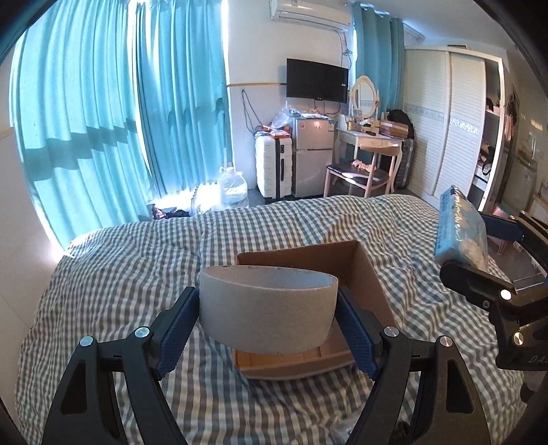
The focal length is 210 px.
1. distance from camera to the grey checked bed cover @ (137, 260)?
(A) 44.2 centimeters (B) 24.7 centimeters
A
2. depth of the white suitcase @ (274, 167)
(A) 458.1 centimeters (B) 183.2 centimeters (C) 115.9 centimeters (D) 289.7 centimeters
B
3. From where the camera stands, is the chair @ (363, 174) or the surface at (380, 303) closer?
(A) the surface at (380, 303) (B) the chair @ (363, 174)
A
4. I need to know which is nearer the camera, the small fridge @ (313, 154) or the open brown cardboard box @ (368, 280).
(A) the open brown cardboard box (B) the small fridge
A
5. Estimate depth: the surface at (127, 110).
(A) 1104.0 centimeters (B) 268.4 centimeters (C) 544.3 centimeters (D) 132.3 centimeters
D
